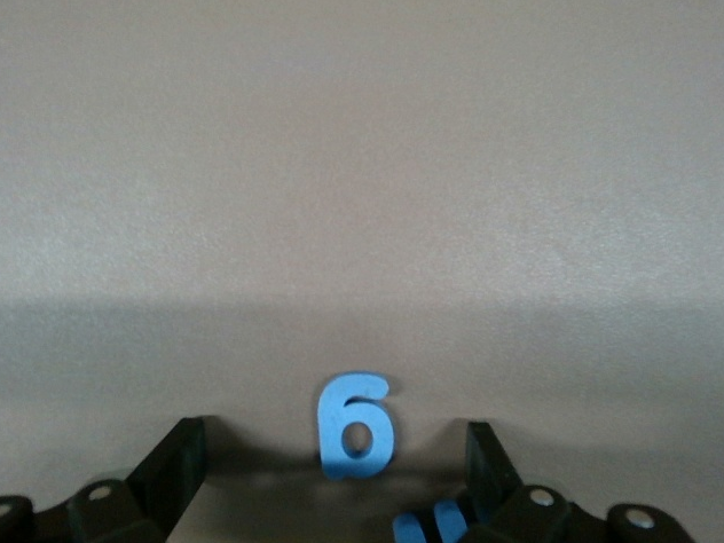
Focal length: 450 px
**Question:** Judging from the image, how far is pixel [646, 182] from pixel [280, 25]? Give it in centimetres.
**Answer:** 13.8

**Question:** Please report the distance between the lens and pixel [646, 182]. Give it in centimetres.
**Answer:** 15.2

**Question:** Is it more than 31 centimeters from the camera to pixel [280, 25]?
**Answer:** No.

